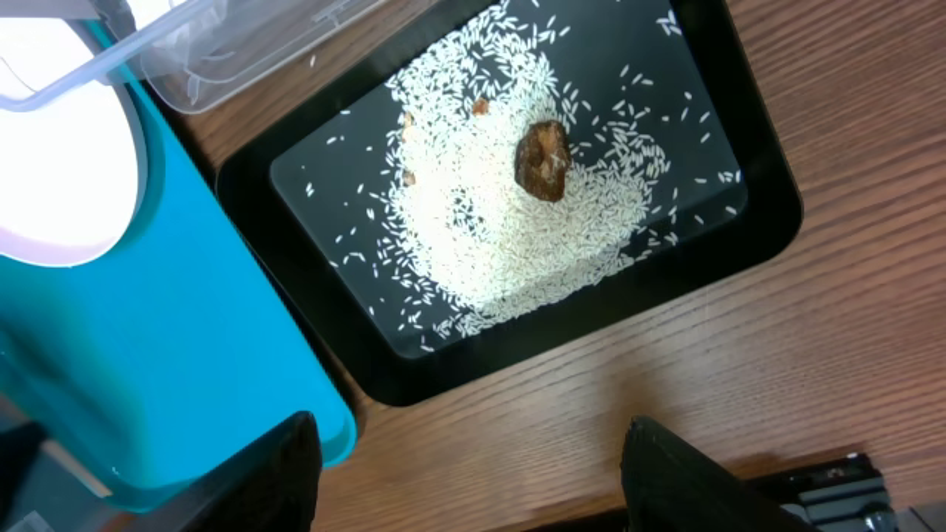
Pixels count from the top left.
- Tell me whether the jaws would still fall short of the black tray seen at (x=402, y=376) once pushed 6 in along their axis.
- Yep.
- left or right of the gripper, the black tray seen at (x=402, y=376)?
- Left.
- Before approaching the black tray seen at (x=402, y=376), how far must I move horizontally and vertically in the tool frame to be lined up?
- Left by 1.9 in / down by 5.5 in.
